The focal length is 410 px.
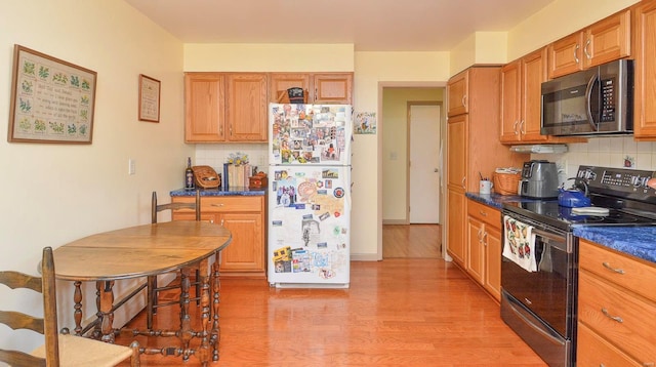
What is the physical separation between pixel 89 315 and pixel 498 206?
2819mm

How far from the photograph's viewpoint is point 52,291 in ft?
4.15

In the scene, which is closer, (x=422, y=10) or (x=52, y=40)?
(x=52, y=40)

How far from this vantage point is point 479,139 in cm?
371

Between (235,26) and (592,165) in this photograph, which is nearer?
(592,165)

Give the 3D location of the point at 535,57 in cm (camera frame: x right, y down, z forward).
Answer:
(155, -94, 304)

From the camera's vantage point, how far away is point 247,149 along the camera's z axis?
14.4 ft

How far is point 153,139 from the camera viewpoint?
3.38 metres

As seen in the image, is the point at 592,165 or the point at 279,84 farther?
the point at 279,84

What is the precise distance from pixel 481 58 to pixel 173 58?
2.85 meters

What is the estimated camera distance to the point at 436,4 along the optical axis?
301cm

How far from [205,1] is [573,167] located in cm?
300

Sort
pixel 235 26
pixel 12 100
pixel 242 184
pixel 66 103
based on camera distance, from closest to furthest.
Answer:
pixel 12 100 < pixel 66 103 < pixel 235 26 < pixel 242 184

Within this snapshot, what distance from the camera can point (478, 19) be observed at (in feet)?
11.1

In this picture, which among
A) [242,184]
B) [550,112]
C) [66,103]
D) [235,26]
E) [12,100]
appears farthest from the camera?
[242,184]

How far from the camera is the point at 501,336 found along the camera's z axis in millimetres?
2697

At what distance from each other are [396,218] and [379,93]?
274 centimetres

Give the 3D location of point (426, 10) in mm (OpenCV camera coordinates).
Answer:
(764, -1334, 3141)

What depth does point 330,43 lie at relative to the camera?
4070 mm

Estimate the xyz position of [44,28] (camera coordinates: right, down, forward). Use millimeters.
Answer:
(-1459, -800, 2094)

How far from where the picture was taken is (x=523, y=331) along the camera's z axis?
2604 mm

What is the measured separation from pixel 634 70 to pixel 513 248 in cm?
121

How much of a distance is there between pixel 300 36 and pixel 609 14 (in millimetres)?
2429
